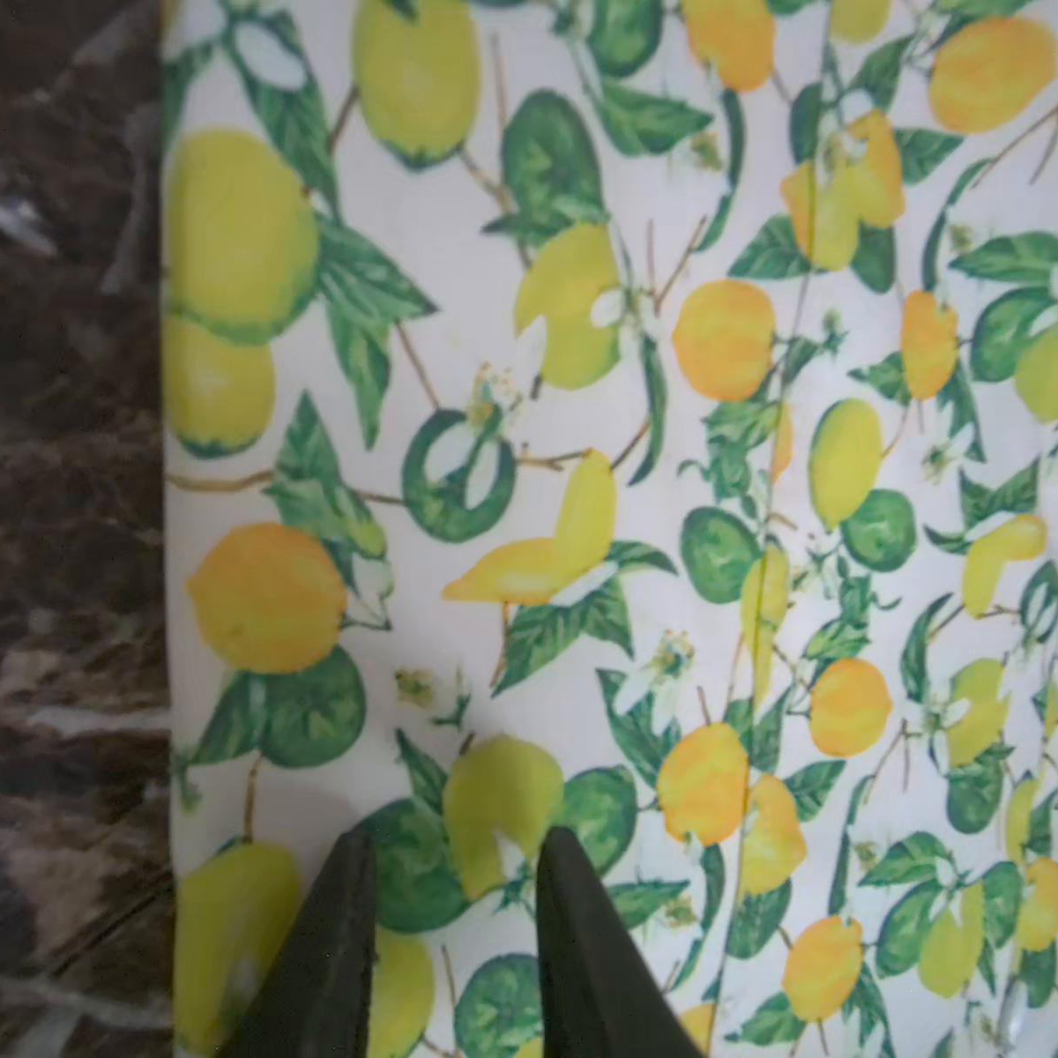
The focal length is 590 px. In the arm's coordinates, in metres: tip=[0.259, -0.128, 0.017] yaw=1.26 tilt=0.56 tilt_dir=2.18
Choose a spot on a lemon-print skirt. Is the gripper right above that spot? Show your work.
Lemon-print skirt: at (733, 361)
Spot straight below the gripper: (444, 849)
Error right in the picture: about 0.054 m
Error up in the picture: about 0.079 m
Picture right, in the arm's axes = (cos(yaw), sin(yaw)) = (cos(1.26), sin(1.26)) = (0.306, 0.952)
Picture up, in the arm's axes = (-sin(yaw), cos(yaw)) = (-0.952, 0.306)
Move = error right * picture right + error up * picture up = 0.054 * (0.306, 0.952) + 0.079 * (-0.952, 0.306) = (-0.059, 0.076) m
New position = tip + move = (0.259, -0.128) + (-0.059, 0.076) = (0.200, -0.052) m
Length of the move = sqrt((-0.059)^2 + 0.076^2) = 0.096 m
Lined up (within 0.02 m)? 0.096 >= 0.02, so no
